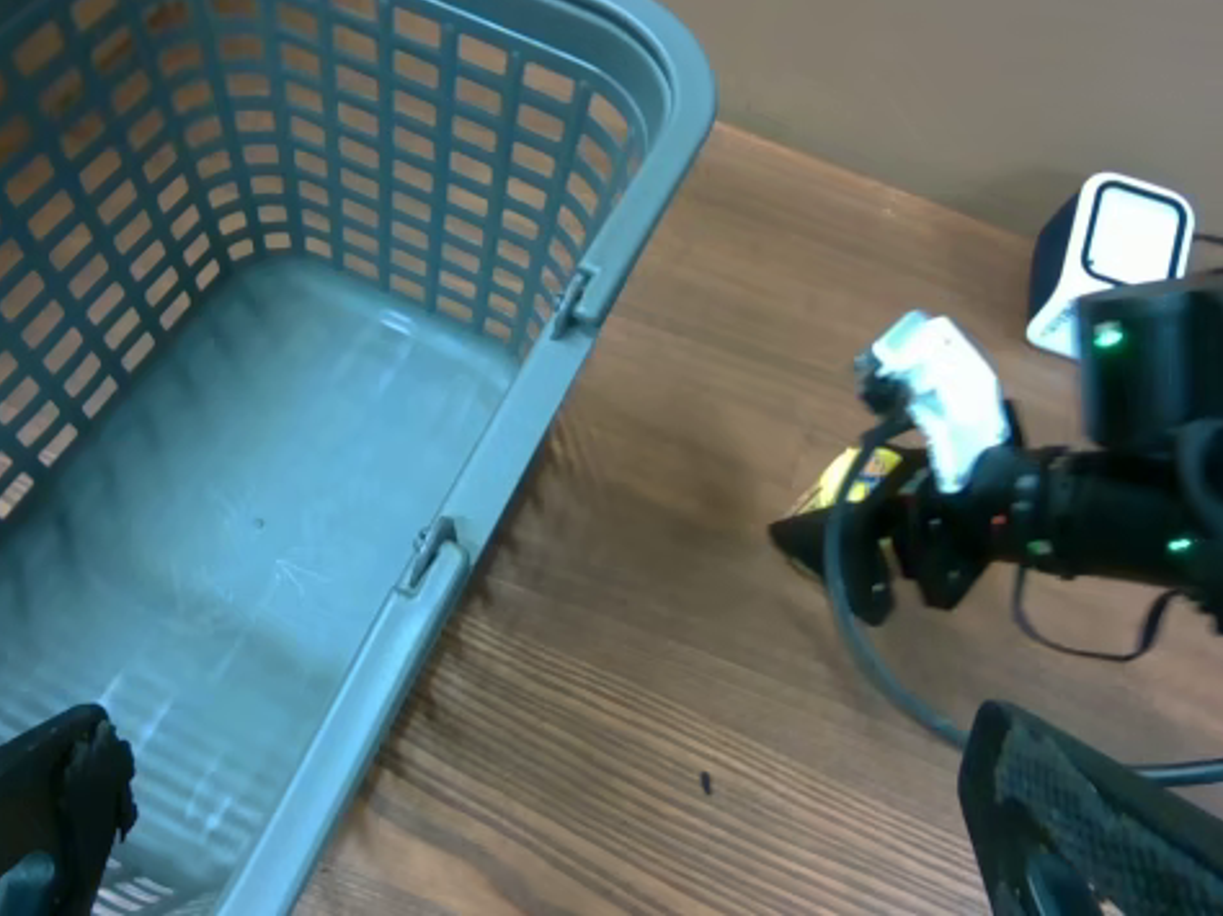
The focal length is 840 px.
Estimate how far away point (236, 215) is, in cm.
52.9
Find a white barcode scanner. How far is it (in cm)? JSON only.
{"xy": [1115, 241], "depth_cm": 62.7}
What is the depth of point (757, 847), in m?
0.470
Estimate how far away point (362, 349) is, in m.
0.553
